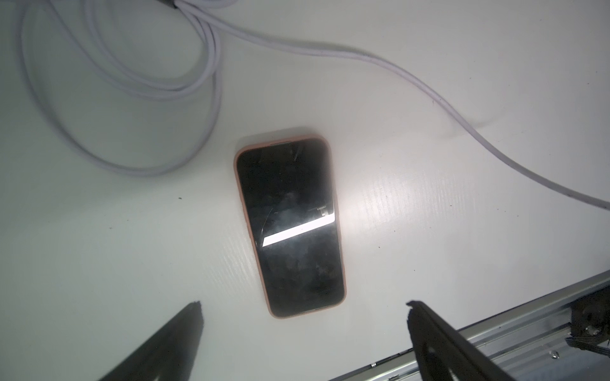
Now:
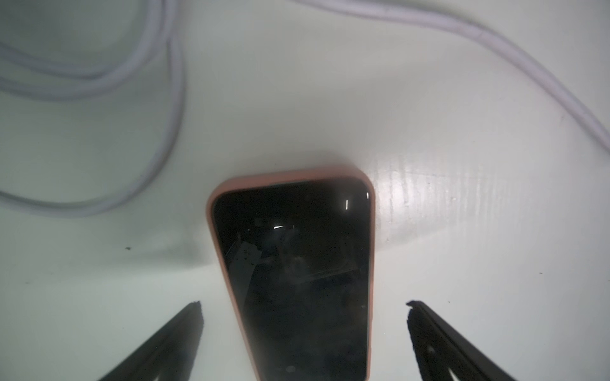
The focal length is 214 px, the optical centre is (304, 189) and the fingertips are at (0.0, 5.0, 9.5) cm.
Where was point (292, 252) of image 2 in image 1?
[286, 189]
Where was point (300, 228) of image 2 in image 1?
[290, 172]
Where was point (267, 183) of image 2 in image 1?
[269, 144]
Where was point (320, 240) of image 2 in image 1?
[303, 180]
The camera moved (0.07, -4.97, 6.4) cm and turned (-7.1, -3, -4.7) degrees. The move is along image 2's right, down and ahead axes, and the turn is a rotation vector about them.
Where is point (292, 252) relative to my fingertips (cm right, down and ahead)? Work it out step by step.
In image 1: (286, 189)
Lens distortion: small
Corrected for the turn = (286, 189) rotated by (7.1, 3, 4.7) degrees = (298, 161)
Shift in y = 161 − 252 = -91 px
Pixels from centre = 161 − 189 = -28 px
Depth = (focal length × move down − pixels from centre × move ahead) / shift = (214 × (-4.97) − (-28) × 6.4) / (-91) = (-1063.58 − (-179.2)) / (-91) = -884.38 / (-91) = 9.7 cm
Right of the camera ≈ -0.5 cm
Down from the camera ≈ 2.7 cm
Offset = (right, down, depth) − fingertips = (-0.5, 2.7, 9.7) − (0.0, 5.0, 9.5) = (-0.5, -2.3, 0.2) cm
Would the fingertips close on that exact spot? no
